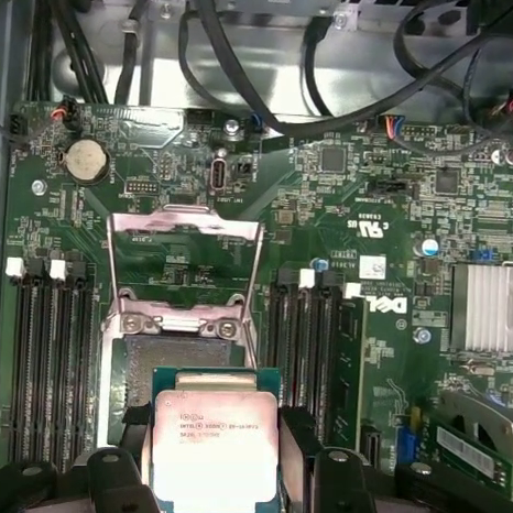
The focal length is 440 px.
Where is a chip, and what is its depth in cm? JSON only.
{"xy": [214, 443], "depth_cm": 14.4}
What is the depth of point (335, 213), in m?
0.220
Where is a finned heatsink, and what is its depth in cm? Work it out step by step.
Location: (500, 306)
Endpoints: (497, 351), (500, 265)
Span in pixels = √((500 − 497)² + (351 − 265)²) = 86 px
True span ≈ 4.2 cm
Distance = focal length × true span / span in pixels = 440 × 4.2 / 86 = 21.5 cm
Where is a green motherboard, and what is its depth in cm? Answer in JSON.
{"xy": [172, 131], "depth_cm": 22.1}
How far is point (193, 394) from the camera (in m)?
0.147
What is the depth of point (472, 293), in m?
0.208
